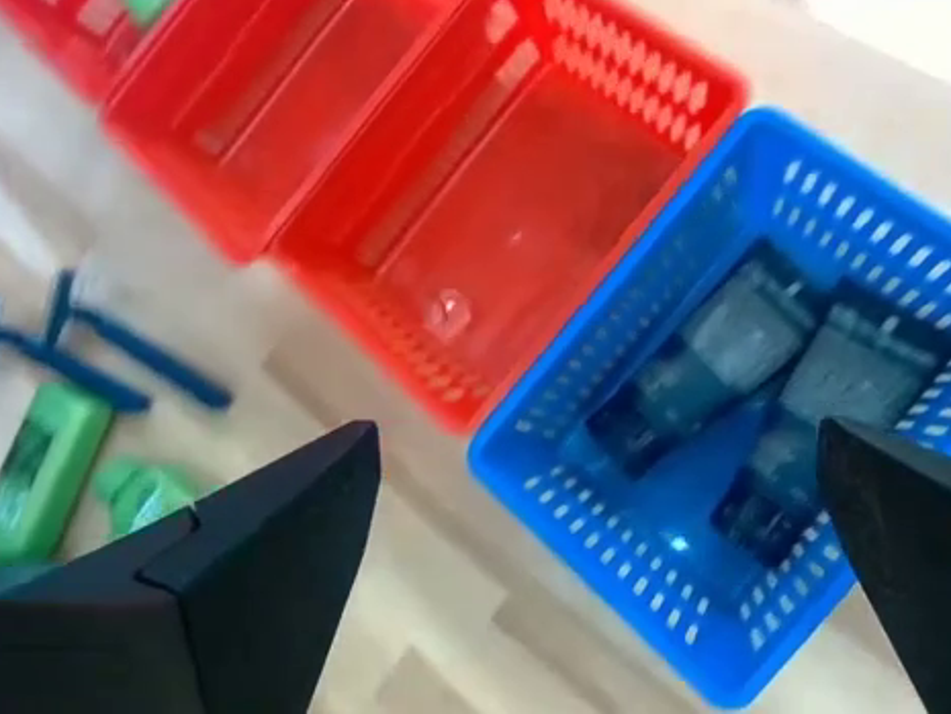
Forward gap along the tool axis between gripper tips and the blue basket at (780, 449) in mm? Roughly is fine. 104 millimetres
Which direction and how far sideways to align the fingertips with the blue basket at (780, 449) in mm? Roughly is fine. right 68 millimetres
